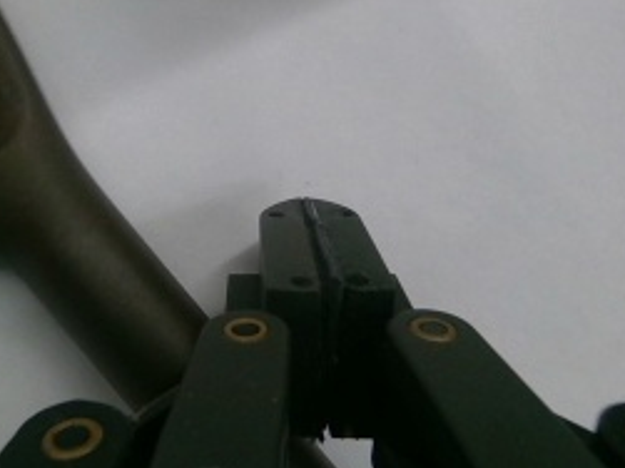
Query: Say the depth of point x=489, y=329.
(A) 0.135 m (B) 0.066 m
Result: (A) 0.135 m
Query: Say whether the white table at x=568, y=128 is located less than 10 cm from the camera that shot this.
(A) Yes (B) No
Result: (B) No
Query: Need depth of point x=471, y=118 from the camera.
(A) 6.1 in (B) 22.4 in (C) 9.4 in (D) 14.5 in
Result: (A) 6.1 in
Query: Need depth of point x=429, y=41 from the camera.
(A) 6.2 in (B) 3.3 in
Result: (A) 6.2 in
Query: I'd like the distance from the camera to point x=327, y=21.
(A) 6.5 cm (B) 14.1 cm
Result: (B) 14.1 cm
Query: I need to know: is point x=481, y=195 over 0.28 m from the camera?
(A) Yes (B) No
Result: (B) No
